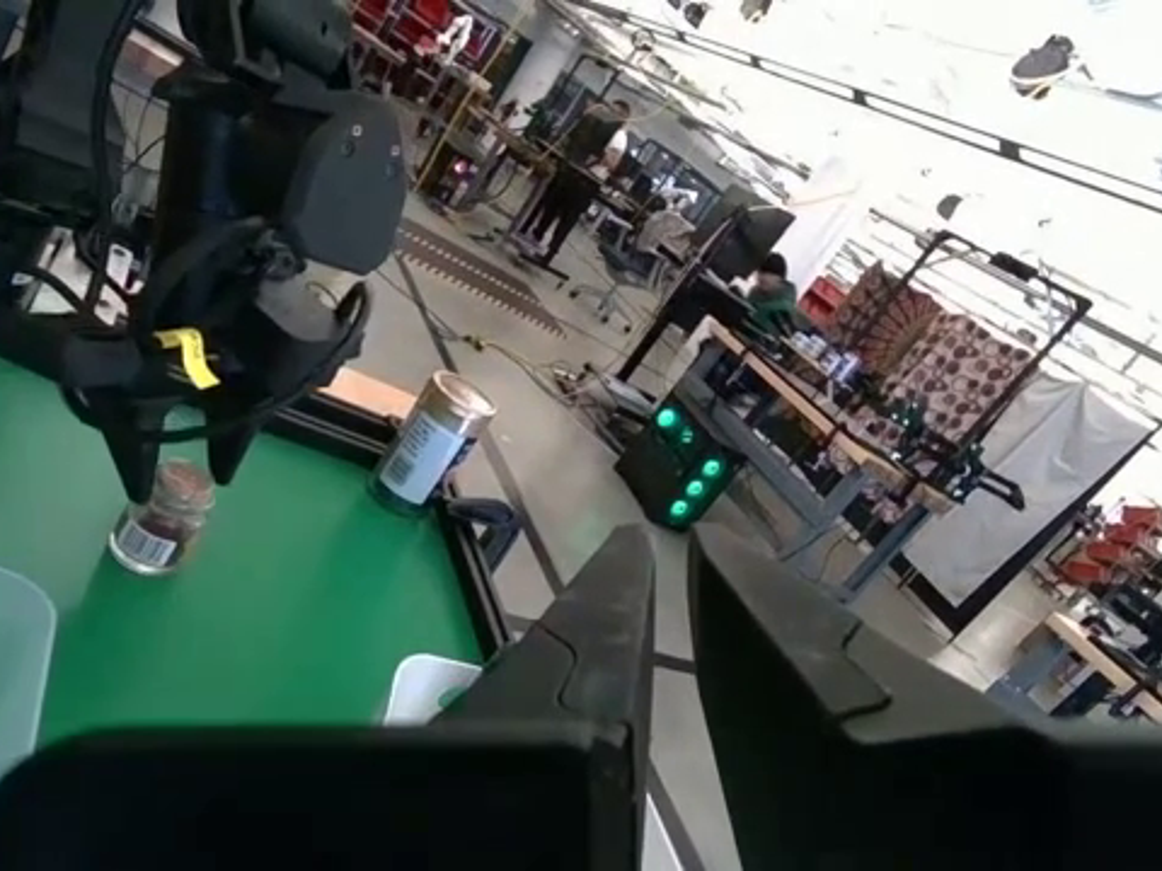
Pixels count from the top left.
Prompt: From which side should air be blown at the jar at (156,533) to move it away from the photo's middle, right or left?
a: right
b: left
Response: a

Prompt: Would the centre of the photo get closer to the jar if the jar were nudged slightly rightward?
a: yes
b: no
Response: a

